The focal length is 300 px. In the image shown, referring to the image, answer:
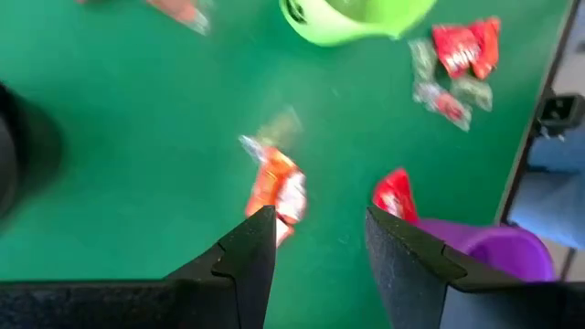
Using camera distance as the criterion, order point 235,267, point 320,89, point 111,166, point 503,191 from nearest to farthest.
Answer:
point 235,267, point 111,166, point 320,89, point 503,191

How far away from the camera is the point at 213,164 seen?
344 mm

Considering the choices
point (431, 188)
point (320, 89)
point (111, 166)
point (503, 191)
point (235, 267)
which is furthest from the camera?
point (503, 191)

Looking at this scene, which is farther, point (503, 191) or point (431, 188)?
point (503, 191)

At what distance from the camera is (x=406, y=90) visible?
0.40m

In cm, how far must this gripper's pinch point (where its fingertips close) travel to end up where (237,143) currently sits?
25.5

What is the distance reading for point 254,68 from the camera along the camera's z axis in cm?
34.3

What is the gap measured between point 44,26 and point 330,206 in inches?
14.27

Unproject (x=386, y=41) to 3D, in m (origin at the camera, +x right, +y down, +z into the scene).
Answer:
(0.118, -0.163, 0.382)

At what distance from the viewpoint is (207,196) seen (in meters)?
0.35

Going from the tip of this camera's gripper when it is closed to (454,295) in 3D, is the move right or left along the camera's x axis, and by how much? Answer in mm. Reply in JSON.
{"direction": "right", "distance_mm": 21}

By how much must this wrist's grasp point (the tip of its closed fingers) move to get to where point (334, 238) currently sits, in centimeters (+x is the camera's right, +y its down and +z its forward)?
(4.2, 7.7, 28.8)

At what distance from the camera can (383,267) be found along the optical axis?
0.293 ft

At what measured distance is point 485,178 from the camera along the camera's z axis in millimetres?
454

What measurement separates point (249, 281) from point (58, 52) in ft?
1.14

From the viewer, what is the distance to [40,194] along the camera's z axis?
0.30 meters

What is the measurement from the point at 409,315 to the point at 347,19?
0.23 meters

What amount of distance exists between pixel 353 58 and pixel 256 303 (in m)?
0.35

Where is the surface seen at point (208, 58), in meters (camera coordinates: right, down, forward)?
(-0.096, -0.121, 0.328)

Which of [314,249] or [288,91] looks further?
[314,249]

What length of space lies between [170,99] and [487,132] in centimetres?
44.5

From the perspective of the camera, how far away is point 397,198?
15.77 inches

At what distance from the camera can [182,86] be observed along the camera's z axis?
324 millimetres

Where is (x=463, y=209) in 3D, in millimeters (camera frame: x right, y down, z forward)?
(259, 65, 451)

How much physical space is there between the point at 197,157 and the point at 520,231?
1.180 ft

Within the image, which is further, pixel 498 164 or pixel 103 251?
pixel 498 164

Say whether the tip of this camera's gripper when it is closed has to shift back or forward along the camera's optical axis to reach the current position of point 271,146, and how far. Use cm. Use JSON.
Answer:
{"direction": "forward", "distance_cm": 24.3}
